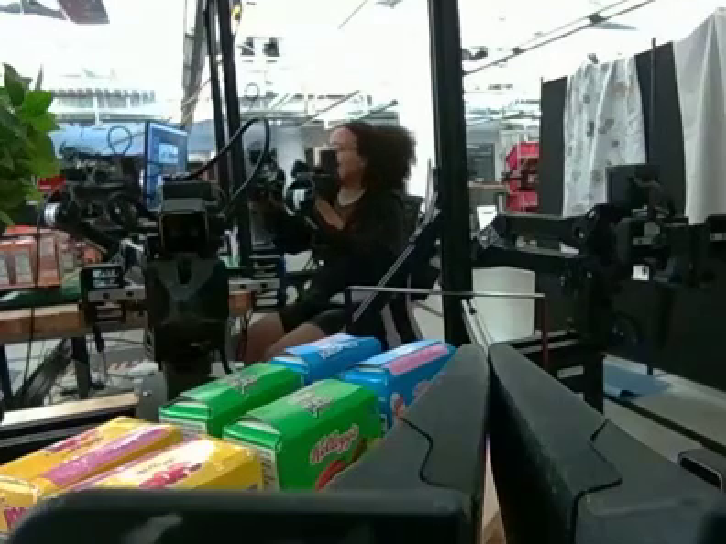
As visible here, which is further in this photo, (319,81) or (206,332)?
(319,81)

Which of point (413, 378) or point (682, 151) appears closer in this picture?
point (413, 378)

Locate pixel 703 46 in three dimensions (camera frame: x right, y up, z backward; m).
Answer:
(1.444, 0.961, -2.349)

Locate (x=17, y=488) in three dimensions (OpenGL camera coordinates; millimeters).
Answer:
(-139, -88, -258)

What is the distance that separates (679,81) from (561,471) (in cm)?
293.4

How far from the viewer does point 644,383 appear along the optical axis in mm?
2982

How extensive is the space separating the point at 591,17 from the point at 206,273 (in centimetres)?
419.1

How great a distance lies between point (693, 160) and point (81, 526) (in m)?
2.825

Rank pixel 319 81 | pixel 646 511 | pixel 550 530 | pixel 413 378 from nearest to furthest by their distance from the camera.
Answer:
1. pixel 646 511
2. pixel 550 530
3. pixel 413 378
4. pixel 319 81

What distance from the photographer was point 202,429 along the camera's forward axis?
31.6 centimetres

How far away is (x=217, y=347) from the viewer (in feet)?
2.574

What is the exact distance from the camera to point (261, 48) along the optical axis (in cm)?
496.0

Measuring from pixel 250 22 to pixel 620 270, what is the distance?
467.5cm

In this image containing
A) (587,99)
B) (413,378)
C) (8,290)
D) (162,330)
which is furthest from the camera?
(587,99)

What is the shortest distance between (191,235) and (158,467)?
40.0 cm

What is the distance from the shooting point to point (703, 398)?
2.717 metres

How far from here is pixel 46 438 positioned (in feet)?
2.340

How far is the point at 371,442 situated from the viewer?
32.8 centimetres

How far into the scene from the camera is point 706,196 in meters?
2.400

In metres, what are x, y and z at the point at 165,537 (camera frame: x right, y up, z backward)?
(-0.012, -0.016, -0.037)

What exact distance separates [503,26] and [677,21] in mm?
1560

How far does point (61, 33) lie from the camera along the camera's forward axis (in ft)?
14.899

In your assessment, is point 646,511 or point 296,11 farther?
point 296,11
